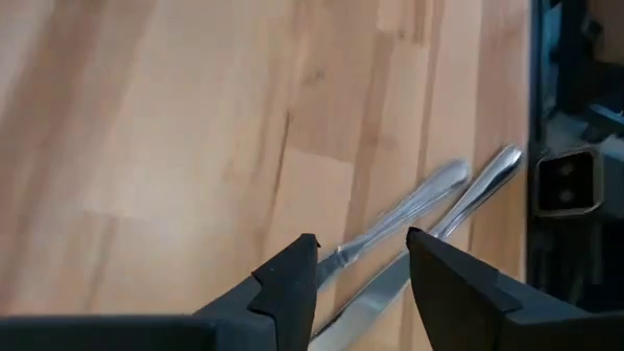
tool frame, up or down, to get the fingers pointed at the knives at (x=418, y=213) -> down
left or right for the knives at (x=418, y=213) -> right
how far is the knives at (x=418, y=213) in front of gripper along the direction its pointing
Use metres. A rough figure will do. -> 0.10 metres
